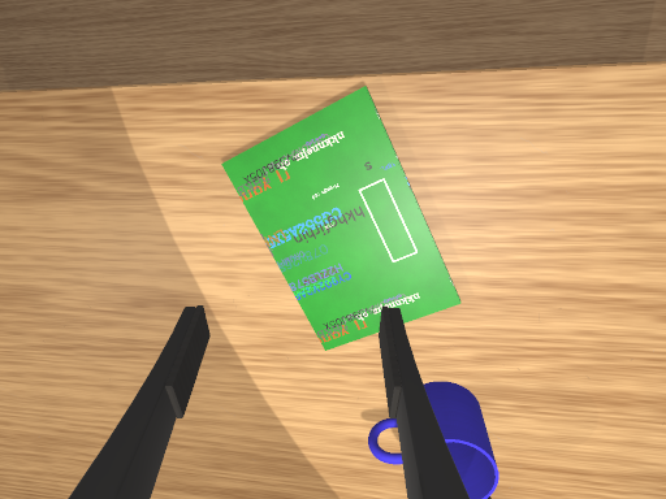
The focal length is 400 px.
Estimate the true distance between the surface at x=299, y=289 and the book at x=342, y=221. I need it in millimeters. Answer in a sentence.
The straight-line distance between the surface at x=299, y=289 and the book at x=342, y=221 is 85 mm.
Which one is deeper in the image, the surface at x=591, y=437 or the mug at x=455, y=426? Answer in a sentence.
Of the mug at x=455, y=426 and the surface at x=591, y=437, the more distant from the viewpoint is the surface at x=591, y=437.
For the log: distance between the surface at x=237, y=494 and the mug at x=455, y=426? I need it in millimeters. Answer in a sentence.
The direct distance between the surface at x=237, y=494 and the mug at x=455, y=426 works out to 338 mm.
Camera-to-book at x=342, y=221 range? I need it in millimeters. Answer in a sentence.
The book at x=342, y=221 has a depth from the camera of 370 mm.
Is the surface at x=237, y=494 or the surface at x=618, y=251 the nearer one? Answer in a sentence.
Of the surface at x=237, y=494 and the surface at x=618, y=251, the camera is closer to the surface at x=618, y=251.
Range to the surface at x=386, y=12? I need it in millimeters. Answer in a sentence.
The photo places the surface at x=386, y=12 at a depth of 1074 mm.
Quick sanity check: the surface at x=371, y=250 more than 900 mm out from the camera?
No
